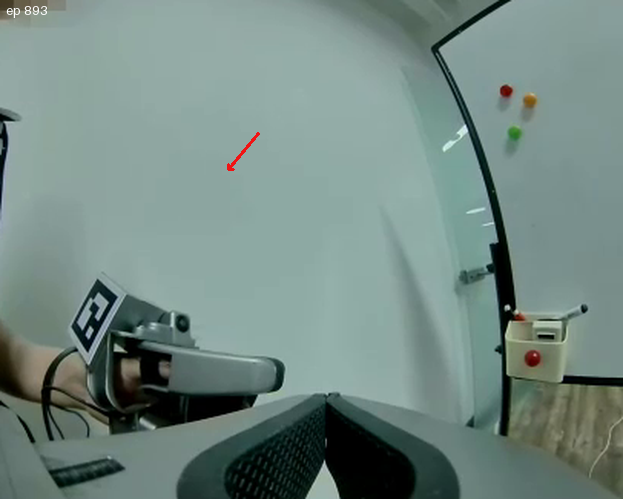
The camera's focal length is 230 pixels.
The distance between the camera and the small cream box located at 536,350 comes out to 28.2 cm.
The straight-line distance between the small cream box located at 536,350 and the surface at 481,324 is 92.3 cm.
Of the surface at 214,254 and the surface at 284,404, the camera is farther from the surface at 214,254.
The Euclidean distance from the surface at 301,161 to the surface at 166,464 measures 79.7 cm.
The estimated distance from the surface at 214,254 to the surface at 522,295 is 73.6 cm.
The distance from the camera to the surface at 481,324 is 101.9 cm.
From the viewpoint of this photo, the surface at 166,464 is 4.0 cm away.
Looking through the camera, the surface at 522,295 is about 38.3 cm away.
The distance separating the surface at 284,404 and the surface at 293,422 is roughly 1.9 cm.
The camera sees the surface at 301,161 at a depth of 75.8 cm.
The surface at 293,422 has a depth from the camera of 7.4 cm.
